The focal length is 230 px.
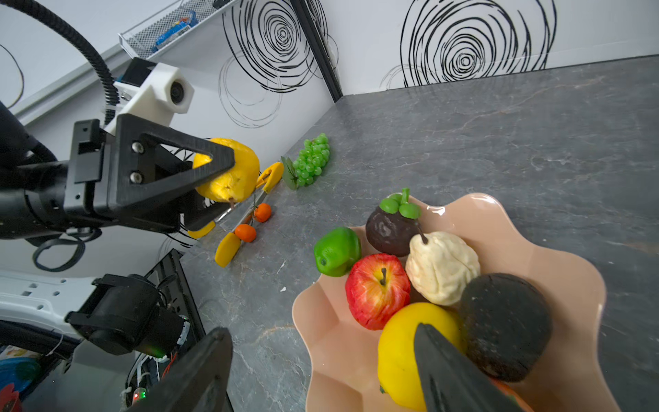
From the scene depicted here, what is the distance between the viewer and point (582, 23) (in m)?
0.388

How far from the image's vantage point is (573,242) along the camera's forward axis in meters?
0.236

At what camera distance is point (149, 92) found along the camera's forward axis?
0.203 m

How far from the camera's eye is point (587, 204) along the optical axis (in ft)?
0.825

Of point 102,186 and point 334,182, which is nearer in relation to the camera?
point 102,186

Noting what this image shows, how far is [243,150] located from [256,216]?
0.341m

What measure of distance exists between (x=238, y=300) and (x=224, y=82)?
0.550 meters

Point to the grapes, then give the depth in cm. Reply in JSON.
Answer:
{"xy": [311, 160], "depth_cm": 53.0}

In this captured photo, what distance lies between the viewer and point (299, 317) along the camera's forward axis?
250 millimetres

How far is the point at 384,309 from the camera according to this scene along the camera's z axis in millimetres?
215

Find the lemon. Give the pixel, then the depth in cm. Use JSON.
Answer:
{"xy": [399, 349], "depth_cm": 19.1}

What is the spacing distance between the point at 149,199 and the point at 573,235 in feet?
1.279

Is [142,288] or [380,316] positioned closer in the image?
[380,316]

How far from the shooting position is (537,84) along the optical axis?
0.405 meters

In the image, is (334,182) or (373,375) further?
(334,182)

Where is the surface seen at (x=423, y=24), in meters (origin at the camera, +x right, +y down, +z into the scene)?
(0.243, -0.405, 0.554)

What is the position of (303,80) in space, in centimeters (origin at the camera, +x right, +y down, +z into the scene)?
(-6.4, -39.8, 78.8)

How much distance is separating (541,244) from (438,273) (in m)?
0.144

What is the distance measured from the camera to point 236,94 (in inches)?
26.42
